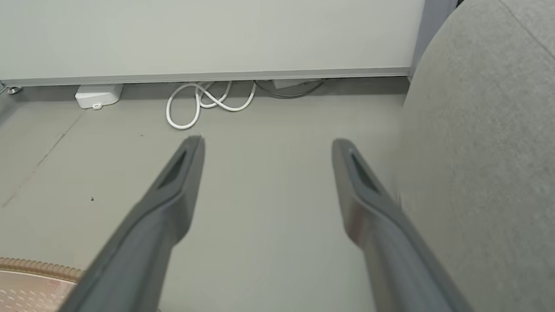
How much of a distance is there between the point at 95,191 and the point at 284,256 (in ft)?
1.168

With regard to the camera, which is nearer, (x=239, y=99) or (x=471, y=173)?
(x=471, y=173)

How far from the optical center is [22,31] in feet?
2.001

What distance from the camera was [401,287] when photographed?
64 mm

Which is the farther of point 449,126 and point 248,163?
point 248,163

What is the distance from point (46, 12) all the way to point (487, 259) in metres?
0.762

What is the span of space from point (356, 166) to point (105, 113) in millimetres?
753

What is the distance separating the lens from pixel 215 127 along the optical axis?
65.4cm

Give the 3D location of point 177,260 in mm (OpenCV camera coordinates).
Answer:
(-144, 149, 468)

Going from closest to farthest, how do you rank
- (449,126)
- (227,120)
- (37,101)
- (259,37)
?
(449,126), (259,37), (227,120), (37,101)

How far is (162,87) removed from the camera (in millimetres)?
771

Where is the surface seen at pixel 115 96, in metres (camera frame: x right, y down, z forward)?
(-0.383, -0.140, 0.738)

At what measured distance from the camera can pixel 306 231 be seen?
485mm

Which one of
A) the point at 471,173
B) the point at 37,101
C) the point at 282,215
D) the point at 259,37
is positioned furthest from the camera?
the point at 37,101

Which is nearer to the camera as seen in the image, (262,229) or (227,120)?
(262,229)

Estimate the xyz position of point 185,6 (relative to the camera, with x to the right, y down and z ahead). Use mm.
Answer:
(-166, -267, 551)

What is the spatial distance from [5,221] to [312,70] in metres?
0.612

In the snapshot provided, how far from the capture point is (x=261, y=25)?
0.567 metres

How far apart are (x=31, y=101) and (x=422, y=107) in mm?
900

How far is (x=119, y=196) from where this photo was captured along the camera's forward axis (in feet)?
1.814

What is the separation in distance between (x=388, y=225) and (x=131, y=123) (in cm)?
70.5

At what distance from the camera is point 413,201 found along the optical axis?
1.015ft

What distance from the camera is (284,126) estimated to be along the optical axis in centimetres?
64.2
